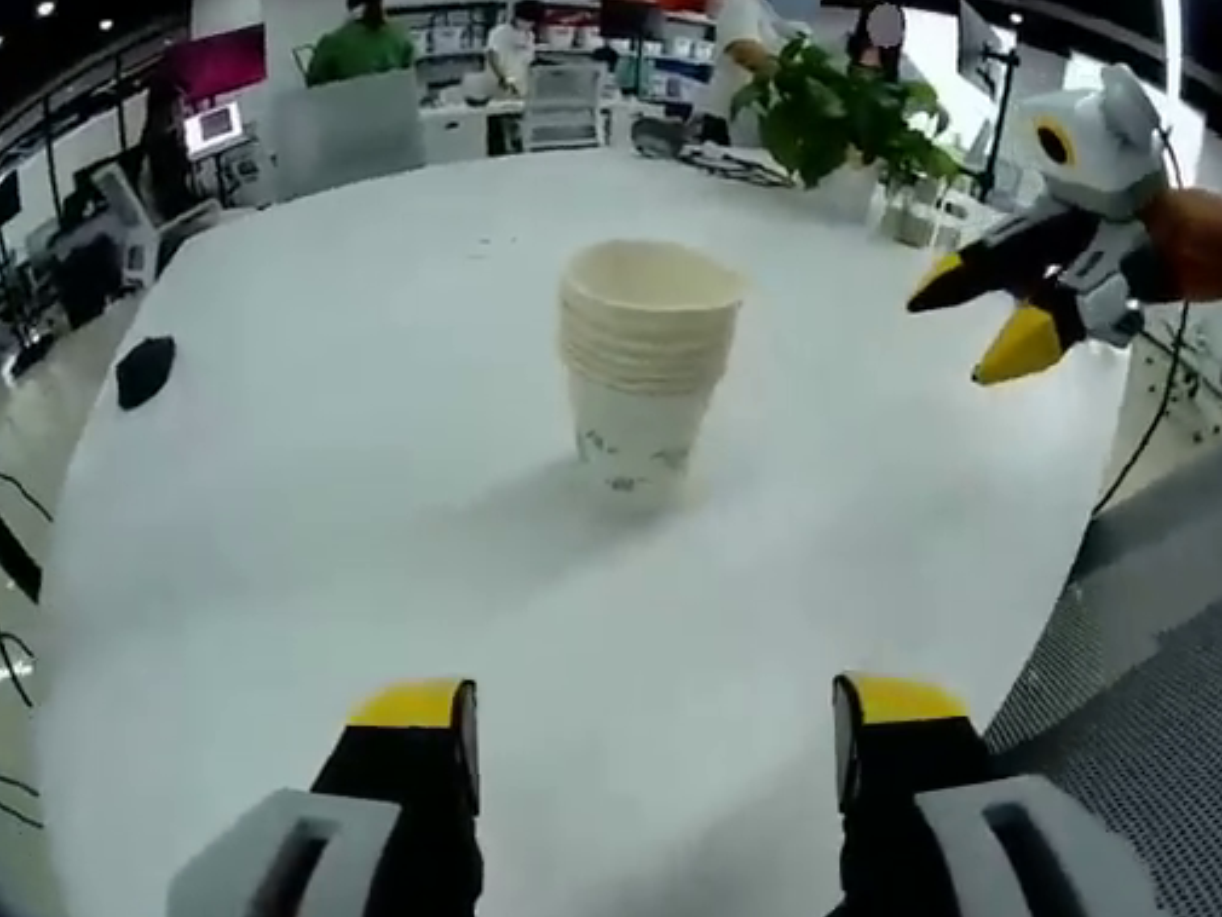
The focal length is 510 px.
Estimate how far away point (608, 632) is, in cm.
21.2
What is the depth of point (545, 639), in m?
0.20
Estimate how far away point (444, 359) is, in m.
0.35
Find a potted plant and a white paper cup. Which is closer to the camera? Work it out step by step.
Potted plant: pixel (843, 129), depth ≈ 65.3 cm
White paper cup: pixel (637, 439), depth ≈ 22.8 cm
Depths: 22.8 < 65.3
Closer: white paper cup
